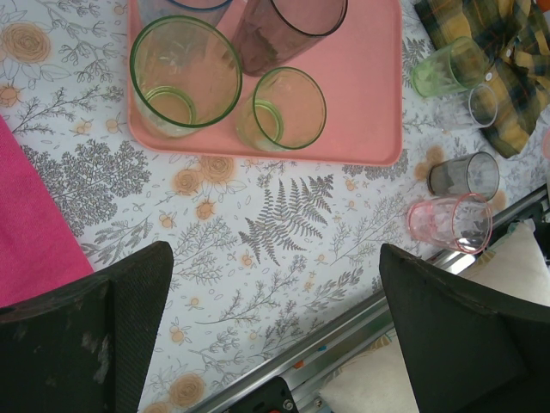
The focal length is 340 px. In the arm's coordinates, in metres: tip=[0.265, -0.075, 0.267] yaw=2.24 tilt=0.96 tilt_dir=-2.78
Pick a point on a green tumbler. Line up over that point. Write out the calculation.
Green tumbler: at (185, 77)
Going straight down, the gripper lands at: (187, 228)
Offset right in the image ~ -0.011 m
Offset up in the image ~ 0.158 m
Image right, in the arm's axes = (cos(yaw), sin(yaw)) = (cos(2.24), sin(2.24)) = (-0.620, 0.784)
Image up, in the arm's axes = (-sin(yaw), cos(yaw)) = (-0.784, -0.620)
Move = offset right * image right + offset up * image up = -0.011 * (-0.620, 0.784) + 0.158 * (-0.784, -0.620) = (-0.117, -0.107) m
New position = tip + move = (0.265, -0.075) + (-0.117, -0.107) = (0.148, -0.182) m
Length of the move = sqrt((-0.117)**2 + (-0.107)**2) = 0.159 m
Lined up before moving (within 0.02 m)? 0.159 >= 0.02, so no
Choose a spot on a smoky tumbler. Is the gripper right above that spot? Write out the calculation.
Smoky tumbler: at (288, 30)
Going straight down, the gripper lands at: (187, 228)
Offset right in the image ~ 0.062 m
Offset up in the image ~ 0.174 m
Image right, in the arm's axes = (cos(yaw), sin(yaw)) = (cos(2.24), sin(2.24)) = (-0.620, 0.784)
Image up, in the arm's axes = (-sin(yaw), cos(yaw)) = (-0.784, -0.620)
Move = offset right * image right + offset up * image up = 0.062 * (-0.620, 0.784) + 0.174 * (-0.784, -0.620) = (-0.175, -0.059) m
New position = tip + move = (0.265, -0.075) + (-0.175, -0.059) = (0.090, -0.134) m
Length of the move = sqrt((-0.175)**2 + (-0.059)**2) = 0.185 m
Lined up (within 0.02 m)? 0.185 >= 0.02, so no
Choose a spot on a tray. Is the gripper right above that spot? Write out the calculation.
Tray: at (361, 103)
Going straight down, the gripper lands at: (187, 228)
Offset right in the image ~ 0.245 m
Offset up in the image ~ 0.177 m
Image right, in the arm's axes = (cos(yaw), sin(yaw)) = (cos(2.24), sin(2.24)) = (-0.620, 0.784)
Image up, in the arm's axes = (-sin(yaw), cos(yaw)) = (-0.784, -0.620)
Move = offset right * image right + offset up * image up = 0.245 * (-0.620, 0.784) + 0.177 * (-0.784, -0.620) = (-0.291, 0.082) m
New position = tip + move = (0.265, -0.075) + (-0.291, 0.082) = (-0.026, 0.007) m
Length of the move = sqrt((-0.291)**2 + 0.082**2) = 0.302 m
Lined up (within 0.02 m)? 0.302 >= 0.02, so no
